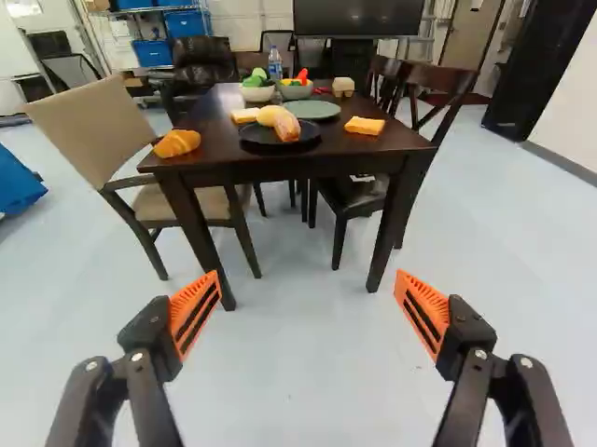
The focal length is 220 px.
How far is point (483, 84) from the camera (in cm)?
417.5
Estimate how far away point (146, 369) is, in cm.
10.0
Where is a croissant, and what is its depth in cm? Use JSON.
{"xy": [178, 143], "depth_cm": 57.0}
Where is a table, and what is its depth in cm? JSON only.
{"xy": [233, 169], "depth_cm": 58.8}
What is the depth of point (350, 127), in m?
0.72
